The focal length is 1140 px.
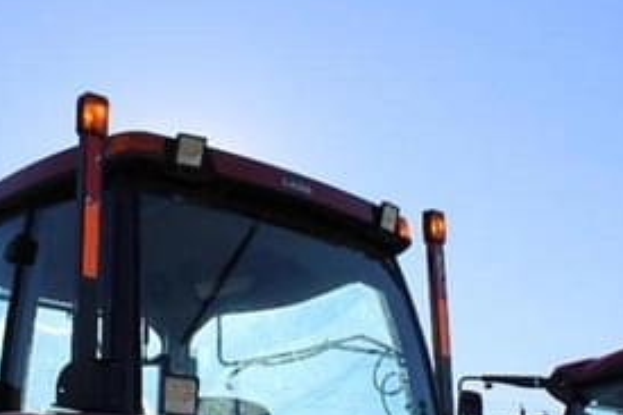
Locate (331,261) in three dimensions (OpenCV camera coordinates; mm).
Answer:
(62, 170, 3561)

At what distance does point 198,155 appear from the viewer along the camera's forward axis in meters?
3.10

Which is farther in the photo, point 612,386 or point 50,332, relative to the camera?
point 612,386

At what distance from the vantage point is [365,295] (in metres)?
3.64

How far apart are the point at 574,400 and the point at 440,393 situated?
3767mm

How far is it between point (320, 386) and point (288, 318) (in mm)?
219

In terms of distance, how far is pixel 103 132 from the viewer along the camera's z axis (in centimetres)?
292

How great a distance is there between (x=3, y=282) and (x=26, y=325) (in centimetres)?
26

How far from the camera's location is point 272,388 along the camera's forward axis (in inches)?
123

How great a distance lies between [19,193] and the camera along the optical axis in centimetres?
340

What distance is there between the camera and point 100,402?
274 centimetres

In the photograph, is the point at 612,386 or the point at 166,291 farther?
the point at 612,386

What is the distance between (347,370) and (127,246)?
0.84 metres

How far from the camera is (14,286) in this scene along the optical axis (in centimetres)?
332

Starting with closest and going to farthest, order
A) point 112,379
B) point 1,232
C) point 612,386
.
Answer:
point 112,379 → point 1,232 → point 612,386

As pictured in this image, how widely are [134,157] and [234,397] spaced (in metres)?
0.70

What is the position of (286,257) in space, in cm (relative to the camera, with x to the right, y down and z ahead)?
(-8, 15, 342)

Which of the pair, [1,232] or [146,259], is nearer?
[146,259]

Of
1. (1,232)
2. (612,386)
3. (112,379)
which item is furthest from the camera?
(612,386)

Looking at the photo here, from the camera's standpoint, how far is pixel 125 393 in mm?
2775

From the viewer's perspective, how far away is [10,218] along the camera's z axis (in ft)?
11.5

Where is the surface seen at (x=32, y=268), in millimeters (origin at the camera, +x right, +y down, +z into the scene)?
(-817, 177, 3288)

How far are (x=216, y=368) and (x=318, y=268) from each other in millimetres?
601
